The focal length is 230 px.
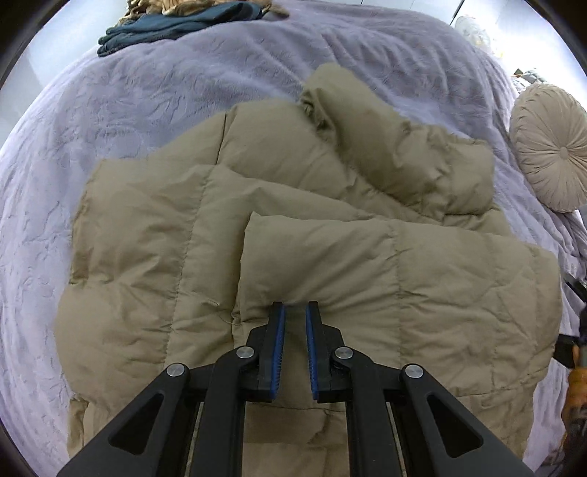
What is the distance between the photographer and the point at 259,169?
132 mm

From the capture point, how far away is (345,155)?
0.495 feet

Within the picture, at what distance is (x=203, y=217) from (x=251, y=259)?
0.117 feet

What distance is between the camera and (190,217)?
11.4 centimetres

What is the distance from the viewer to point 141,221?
108mm

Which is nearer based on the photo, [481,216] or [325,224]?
[325,224]

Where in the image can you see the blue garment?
[176,26]

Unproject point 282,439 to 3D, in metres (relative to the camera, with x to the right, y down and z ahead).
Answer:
(-0.007, 0.103, 0.091)

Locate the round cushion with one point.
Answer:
[550,146]

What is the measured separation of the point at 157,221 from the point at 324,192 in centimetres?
10.2

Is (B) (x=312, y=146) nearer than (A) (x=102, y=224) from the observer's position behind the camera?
No

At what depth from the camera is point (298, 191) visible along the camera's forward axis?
0.430 ft

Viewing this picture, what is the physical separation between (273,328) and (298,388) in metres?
0.04

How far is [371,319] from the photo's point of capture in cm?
11.8

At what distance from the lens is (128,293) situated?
0.324 ft

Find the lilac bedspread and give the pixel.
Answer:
[109,121]

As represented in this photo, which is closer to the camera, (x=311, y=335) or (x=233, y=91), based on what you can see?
(x=311, y=335)

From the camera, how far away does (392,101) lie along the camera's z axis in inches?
10.96

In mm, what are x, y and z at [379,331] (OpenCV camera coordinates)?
(48, 46, 117)

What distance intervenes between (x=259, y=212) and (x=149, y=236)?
65 millimetres
